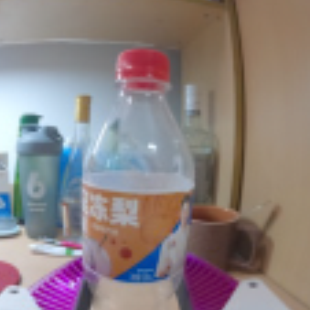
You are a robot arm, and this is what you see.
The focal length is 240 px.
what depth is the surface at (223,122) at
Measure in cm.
46.5

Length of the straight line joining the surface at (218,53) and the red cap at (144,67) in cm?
43.4

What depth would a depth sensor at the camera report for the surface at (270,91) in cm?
35.7

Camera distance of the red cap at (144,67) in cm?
10.2

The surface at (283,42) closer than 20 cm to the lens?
No.

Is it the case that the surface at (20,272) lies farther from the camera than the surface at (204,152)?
No.

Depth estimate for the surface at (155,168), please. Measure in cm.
9.6

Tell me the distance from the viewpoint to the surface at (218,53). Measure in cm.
47.0

